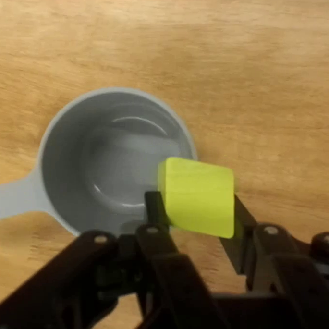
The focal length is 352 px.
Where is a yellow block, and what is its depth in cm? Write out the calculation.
Location: (198, 197)
Endpoints: (190, 230), (204, 162)
Span in pixels = √((204 - 190)² + (230 - 162)²) = 69 px
Actual span ≈ 3.2 cm
Distance from the camera = focal length × actual span / span in pixels = 352 × 3.2 / 69 = 16.3 cm
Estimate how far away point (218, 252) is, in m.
0.238
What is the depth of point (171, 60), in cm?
23.1
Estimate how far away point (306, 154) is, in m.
0.222
